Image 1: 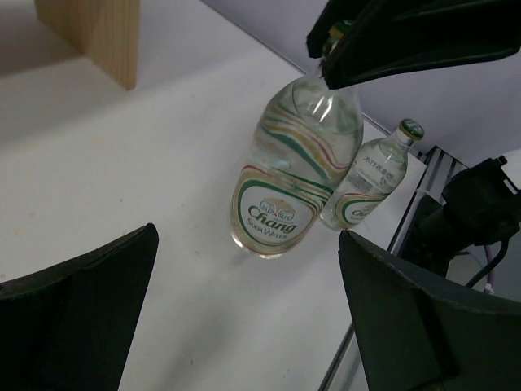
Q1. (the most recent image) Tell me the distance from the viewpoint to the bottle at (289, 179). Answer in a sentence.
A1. The distance between the lens and the bottle at (289, 179) is 187 mm.

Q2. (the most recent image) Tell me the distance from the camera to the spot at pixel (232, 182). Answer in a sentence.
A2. The camera's distance to the spot at pixel (232, 182) comes out to 423 mm.

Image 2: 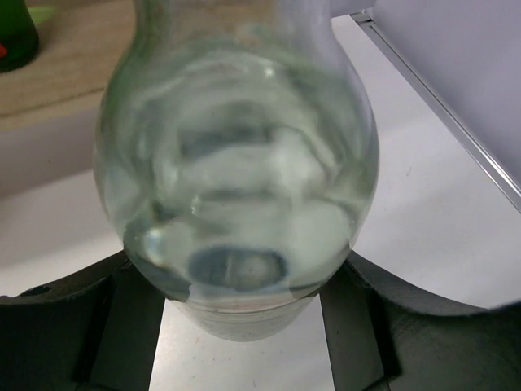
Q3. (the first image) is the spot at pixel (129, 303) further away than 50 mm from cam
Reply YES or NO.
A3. YES

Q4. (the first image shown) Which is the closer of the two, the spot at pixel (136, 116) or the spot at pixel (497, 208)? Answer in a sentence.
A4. Between the spot at pixel (497, 208) and the spot at pixel (136, 116), the nearer to the camera turns out to be the spot at pixel (497, 208).

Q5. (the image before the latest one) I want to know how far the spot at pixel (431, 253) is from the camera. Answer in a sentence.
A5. Judging by eye, the spot at pixel (431, 253) is 450 mm from the camera.

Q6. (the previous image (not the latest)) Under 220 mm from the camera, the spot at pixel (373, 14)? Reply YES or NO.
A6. YES

